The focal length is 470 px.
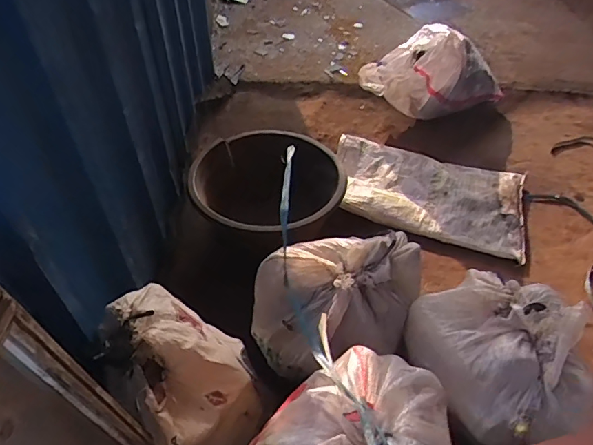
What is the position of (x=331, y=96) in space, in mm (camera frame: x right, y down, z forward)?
(152, -544, 2027)

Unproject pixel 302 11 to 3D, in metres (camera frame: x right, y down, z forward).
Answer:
(0.032, -1.088, 2.414)

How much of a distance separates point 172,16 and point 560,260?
1.496 meters

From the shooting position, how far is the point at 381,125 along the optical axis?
1.930 meters

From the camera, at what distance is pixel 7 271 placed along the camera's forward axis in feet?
2.102

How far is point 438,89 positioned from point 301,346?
4.068 ft

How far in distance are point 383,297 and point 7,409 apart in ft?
2.005

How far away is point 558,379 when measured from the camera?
0.729 m

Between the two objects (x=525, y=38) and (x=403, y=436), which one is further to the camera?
(x=525, y=38)

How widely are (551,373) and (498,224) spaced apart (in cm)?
90.4

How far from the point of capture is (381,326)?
34.60 inches

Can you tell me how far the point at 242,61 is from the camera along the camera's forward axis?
7.243 ft

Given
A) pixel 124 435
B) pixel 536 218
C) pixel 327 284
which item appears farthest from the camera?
pixel 536 218

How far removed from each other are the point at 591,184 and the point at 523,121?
372mm

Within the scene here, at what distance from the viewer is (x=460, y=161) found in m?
1.899

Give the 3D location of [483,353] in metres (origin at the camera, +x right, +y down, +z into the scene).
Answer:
(0.312, 0.218, 0.783)

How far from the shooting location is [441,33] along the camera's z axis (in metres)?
1.538

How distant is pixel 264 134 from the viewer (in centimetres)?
160.8

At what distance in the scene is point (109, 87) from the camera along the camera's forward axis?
3.286 ft

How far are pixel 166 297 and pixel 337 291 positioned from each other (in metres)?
0.356

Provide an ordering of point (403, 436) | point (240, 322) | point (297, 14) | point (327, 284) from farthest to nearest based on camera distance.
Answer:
1. point (297, 14)
2. point (240, 322)
3. point (327, 284)
4. point (403, 436)

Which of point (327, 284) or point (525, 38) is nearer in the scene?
point (327, 284)

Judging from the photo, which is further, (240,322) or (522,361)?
(240,322)
